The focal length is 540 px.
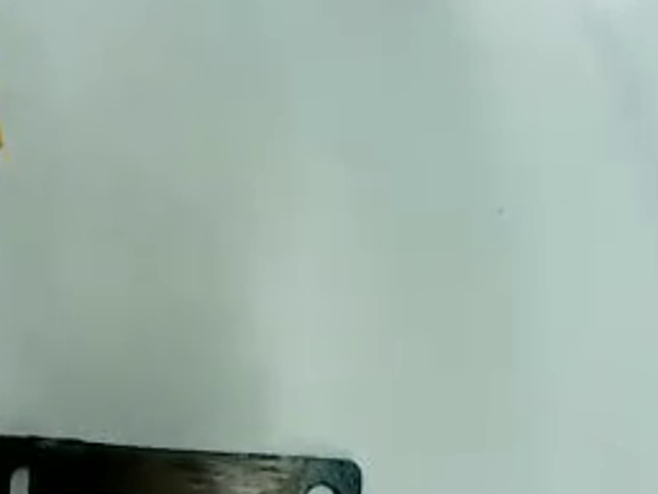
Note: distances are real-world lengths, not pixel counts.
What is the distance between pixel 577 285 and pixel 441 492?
0.12m

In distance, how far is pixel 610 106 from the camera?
0.33 m

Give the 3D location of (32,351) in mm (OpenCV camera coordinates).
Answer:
(-113, 39, 183)

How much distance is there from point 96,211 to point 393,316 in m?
0.13

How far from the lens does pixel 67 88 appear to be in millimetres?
237

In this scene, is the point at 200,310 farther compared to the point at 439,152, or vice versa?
the point at 439,152

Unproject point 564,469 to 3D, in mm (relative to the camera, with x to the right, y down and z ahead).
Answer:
(111, 93, 215)

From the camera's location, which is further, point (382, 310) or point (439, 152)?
point (439, 152)

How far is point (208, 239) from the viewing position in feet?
0.72

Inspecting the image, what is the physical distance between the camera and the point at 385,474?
0.643 feet

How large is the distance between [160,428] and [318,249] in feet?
0.32

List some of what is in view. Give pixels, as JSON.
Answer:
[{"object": "vise", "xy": [305, 492]}]

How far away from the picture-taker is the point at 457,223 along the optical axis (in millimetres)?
251

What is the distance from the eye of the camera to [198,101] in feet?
0.81

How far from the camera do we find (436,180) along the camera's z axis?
0.848 feet

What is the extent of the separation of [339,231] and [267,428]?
8.9 centimetres

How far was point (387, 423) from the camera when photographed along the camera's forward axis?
204 millimetres

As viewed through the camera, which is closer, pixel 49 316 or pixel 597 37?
pixel 49 316
